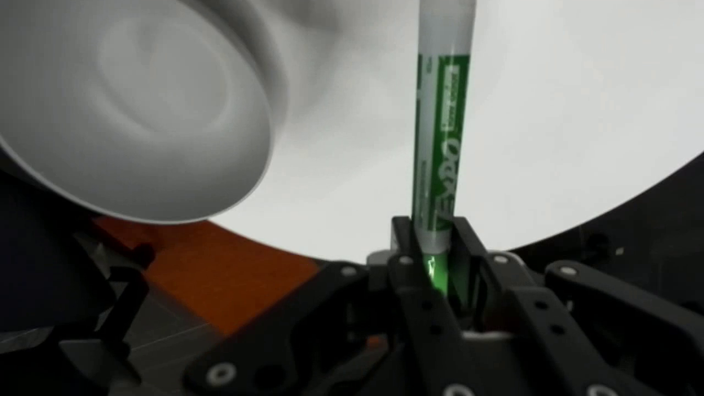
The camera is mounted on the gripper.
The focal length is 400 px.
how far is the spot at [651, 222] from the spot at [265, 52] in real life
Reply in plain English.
Estimated: 1576 mm.

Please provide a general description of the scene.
A black gripper holds a green and white Expo marker above a white surface with a curved edge. A pale bowl rests on the surface to the left. Beyond the edge, an orange-brown area and a dark floor are visible.

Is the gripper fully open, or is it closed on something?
The gripper is closed on a marker.

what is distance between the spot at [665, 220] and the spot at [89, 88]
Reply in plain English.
Looks like 1700 mm.

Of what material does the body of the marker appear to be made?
The body of the marker appears to be made of plastic.

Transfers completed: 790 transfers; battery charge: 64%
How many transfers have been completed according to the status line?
According to the status line, 790 transfers have been completed.

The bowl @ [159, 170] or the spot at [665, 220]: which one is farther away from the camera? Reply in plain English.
I'd go with the spot at [665, 220].

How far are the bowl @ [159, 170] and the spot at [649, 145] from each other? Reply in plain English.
Estimated: 424 mm.

